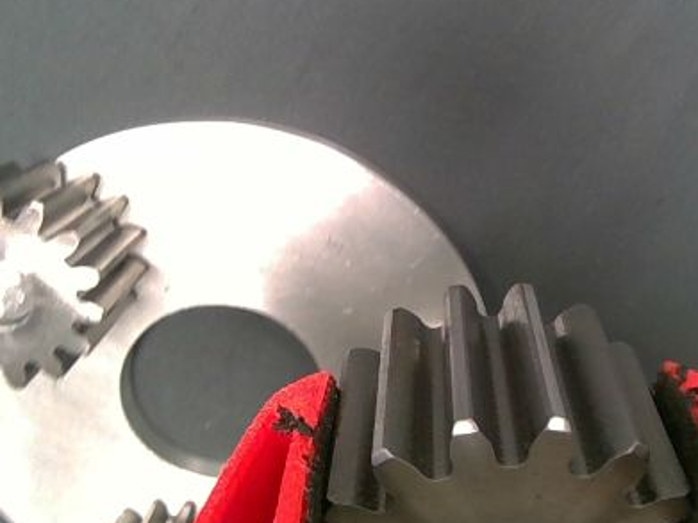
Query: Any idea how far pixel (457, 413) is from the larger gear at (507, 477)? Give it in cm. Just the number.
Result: 0.9
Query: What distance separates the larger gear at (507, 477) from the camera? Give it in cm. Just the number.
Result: 7.6
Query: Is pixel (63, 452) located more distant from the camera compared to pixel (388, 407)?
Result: yes
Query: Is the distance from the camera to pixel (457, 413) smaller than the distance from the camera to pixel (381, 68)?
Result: yes
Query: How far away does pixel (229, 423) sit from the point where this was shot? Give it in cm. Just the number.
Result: 19.0
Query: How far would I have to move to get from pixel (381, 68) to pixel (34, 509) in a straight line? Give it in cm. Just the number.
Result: 14.4
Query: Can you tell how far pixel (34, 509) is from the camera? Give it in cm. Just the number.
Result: 19.3
